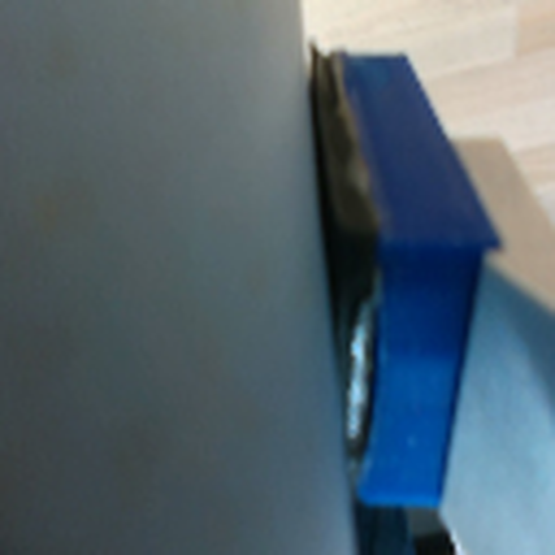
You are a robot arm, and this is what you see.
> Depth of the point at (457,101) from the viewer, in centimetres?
Roughly 52.7 cm
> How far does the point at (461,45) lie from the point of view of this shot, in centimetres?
Roughly 50.7 cm
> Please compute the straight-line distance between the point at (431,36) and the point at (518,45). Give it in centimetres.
Roughly 8.0 cm
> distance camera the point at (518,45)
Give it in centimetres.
Roughly 50.4 cm
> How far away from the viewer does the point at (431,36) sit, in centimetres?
Roughly 50.8 cm
